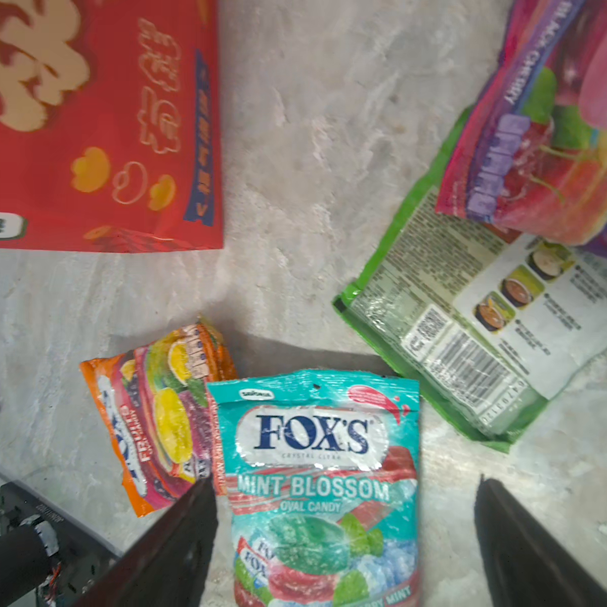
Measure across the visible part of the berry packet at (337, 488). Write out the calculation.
Actual size ≈ 12.1 cm
Edges: (226, 489), (416, 488)
Size in the image = √((416 − 226)² + (489 − 488)²) = 190 px
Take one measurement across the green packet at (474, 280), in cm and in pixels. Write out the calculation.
Actual size ≈ 12.0 cm
Edges: (397, 213), (577, 370)
Size in the image = √((577 − 397)² + (370 − 213)²) = 239 px
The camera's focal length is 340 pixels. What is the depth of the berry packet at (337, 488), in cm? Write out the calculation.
Distance from the camera = focal length × actual size / size in the image = 340 × 12.1 / 190 = 21.7 cm
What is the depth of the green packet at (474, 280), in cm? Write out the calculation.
Distance from the camera = focal length × actual size / size in the image = 340 × 12.0 / 239 = 17.1 cm
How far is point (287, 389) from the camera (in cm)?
22.0
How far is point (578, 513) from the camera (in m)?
0.17
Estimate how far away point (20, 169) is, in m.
0.14
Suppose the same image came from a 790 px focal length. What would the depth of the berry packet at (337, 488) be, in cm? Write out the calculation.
Distance from the camera = focal length × actual size / size in the image = 790 × 12.1 / 190 = 50.3 cm
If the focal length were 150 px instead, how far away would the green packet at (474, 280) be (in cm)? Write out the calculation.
Distance from the camera = focal length × actual size / size in the image = 150 × 12.0 / 239 = 7.5 cm
